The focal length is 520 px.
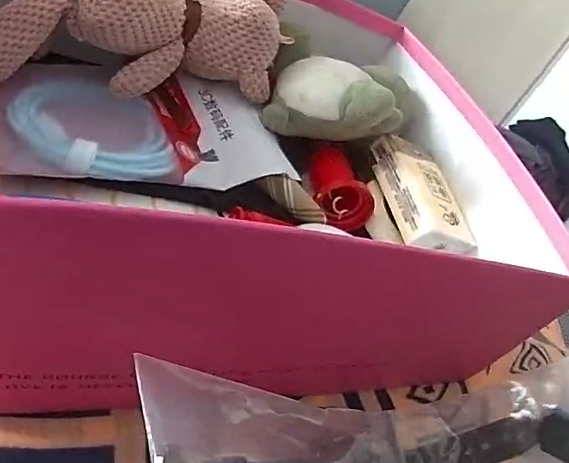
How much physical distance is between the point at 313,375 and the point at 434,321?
0.055 metres

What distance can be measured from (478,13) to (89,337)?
7.620 ft

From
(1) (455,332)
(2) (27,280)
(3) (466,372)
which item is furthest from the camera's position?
(3) (466,372)

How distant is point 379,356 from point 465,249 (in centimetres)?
12.1

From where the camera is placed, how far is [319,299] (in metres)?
0.157

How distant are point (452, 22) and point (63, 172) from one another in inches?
91.26

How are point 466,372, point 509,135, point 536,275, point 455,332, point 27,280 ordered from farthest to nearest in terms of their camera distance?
point 509,135 → point 466,372 → point 455,332 → point 536,275 → point 27,280

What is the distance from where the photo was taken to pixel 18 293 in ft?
0.364

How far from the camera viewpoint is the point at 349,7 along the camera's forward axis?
35.1 cm

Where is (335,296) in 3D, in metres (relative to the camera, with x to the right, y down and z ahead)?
(0.016, 0.020, 0.158)

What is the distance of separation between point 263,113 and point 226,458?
21.4 cm

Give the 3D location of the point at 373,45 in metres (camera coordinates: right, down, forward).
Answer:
(0.071, -0.144, 0.377)

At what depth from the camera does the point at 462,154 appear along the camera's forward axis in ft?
1.089

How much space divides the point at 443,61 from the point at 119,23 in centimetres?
220.8

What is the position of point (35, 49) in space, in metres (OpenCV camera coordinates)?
(-0.119, -0.100, 0.233)

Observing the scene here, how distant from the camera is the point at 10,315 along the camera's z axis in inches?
4.57

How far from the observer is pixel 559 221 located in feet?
0.882

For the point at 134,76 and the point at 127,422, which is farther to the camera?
the point at 134,76

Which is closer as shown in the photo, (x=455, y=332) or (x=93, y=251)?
(x=93, y=251)

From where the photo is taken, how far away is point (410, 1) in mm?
2375

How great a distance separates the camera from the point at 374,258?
0.148 metres

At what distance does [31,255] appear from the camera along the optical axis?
0.338ft

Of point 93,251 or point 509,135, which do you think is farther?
point 509,135
